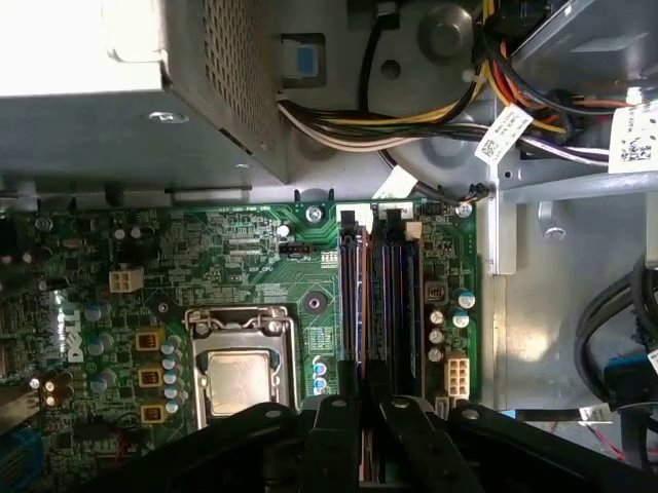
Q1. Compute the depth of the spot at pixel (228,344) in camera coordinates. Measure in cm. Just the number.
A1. 20

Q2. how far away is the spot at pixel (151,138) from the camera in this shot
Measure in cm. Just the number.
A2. 8

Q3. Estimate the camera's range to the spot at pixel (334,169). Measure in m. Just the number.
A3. 0.20

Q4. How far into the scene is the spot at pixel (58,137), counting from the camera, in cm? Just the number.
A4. 8

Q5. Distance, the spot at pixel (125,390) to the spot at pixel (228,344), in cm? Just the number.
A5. 6

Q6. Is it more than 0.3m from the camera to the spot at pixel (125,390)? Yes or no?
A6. no

